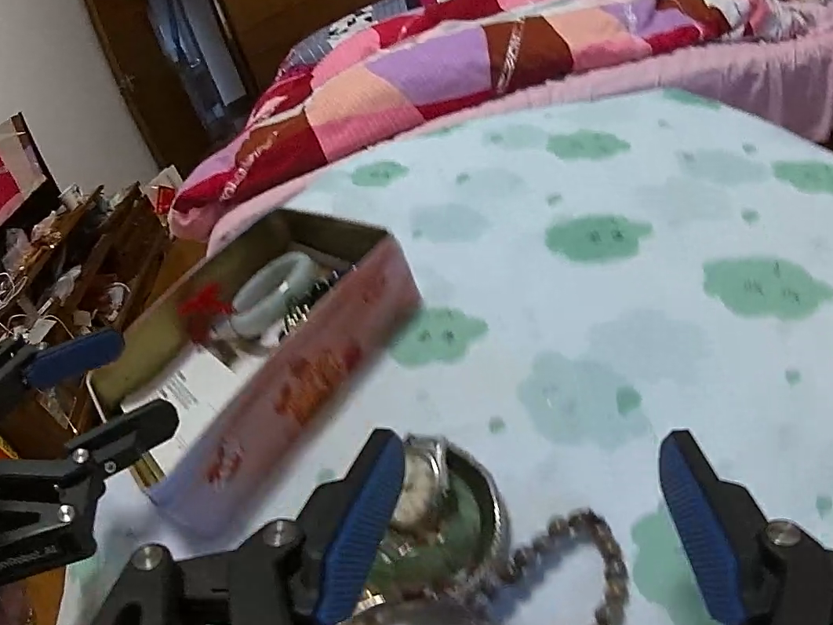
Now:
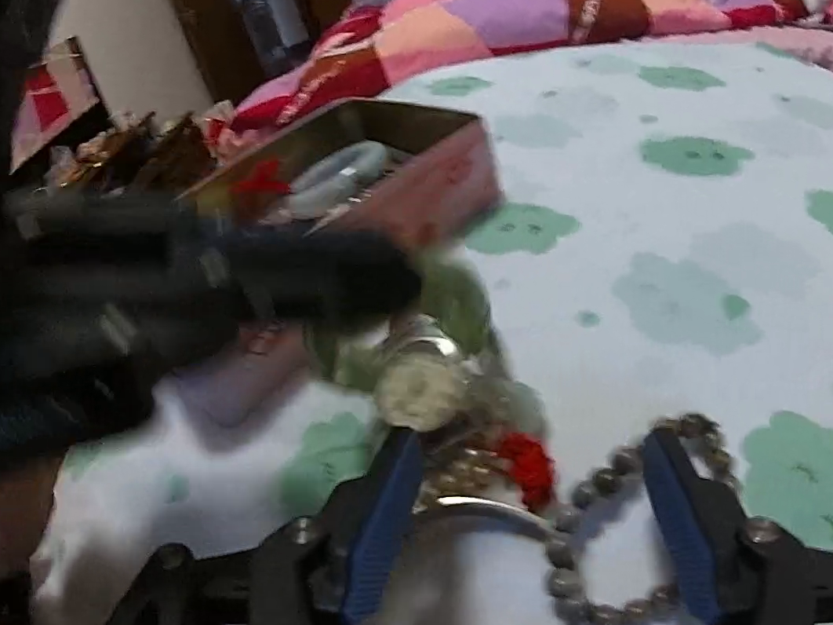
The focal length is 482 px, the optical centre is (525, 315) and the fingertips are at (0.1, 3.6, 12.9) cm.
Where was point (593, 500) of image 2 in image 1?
[501, 590]
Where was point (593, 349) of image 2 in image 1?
[499, 455]
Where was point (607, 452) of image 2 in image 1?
[512, 548]
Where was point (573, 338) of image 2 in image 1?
[482, 446]
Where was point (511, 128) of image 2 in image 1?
[427, 222]
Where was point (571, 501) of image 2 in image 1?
[482, 591]
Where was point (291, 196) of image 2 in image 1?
[234, 316]
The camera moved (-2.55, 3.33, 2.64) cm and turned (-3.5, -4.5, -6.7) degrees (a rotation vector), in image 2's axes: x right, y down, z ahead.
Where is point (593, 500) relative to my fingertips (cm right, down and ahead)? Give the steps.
Match in image 1: (501, 590)
Lens distortion: too large to triangulate
Depth by eye ≈ 12.9 cm
Right of the camera ≈ 1.9 cm
Down from the camera ≈ 5.3 cm
From the fingertips = (right, down, depth) - fingertips = (1.9, 5.3, 12.9) - (0.1, 3.6, 12.9) = (1.8, 1.7, 0.0) cm
Between the fingers? maybe
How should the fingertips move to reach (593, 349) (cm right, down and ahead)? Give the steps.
Match in image 1: (499, 455)
Lens distortion: small
Without the rotation = (499, 455) rotated by (3.5, 4.5, 6.7) degrees = (523, 422)
Disparity in y = 422 - 349 = 73 px
Pixels from centre = 422 - 315 = 107 px
Depth = (focal length · move down - pixels from centre · move ahead) / disparity = (482 · 3.33 - 107 · 2.64) / 73 = (1605.06 - 282.48) / 73 = 1322.58 / 73 = 18.1 cm
Right of the camera = (x - centre x) · depth / focal length = (593 - 525) · 18.1 / 482 = 2.6 cm
Down from the camera = (y - centre y) · depth / focal length = (349 - 315) · 18.1 / 482 = 1.3 cm
From the fingertips = (right, down, depth) - fingertips = (2.6, 1.3, 18.1) - (0.1, 3.6, 12.9) = (2.5, -2.3, 5.2) cm
Between the fingers? no
